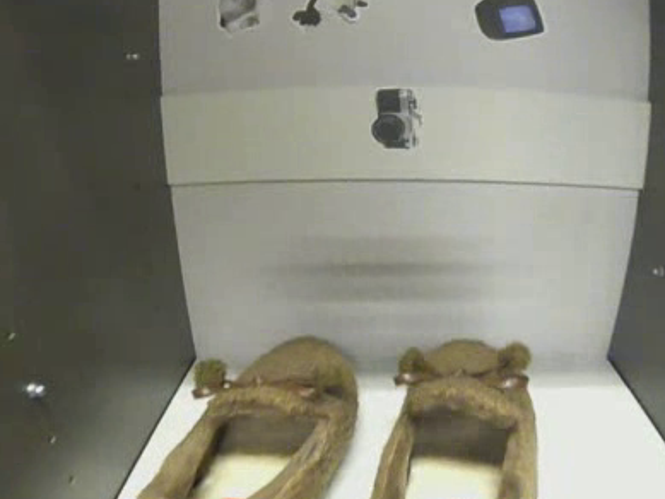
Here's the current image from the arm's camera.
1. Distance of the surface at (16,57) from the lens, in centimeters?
20.4
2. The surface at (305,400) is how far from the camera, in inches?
10.3
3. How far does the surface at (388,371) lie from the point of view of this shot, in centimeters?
40.3
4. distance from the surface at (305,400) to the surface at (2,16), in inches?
9.8
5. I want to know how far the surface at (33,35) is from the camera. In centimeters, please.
21.4
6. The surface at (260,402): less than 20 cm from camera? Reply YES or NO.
NO
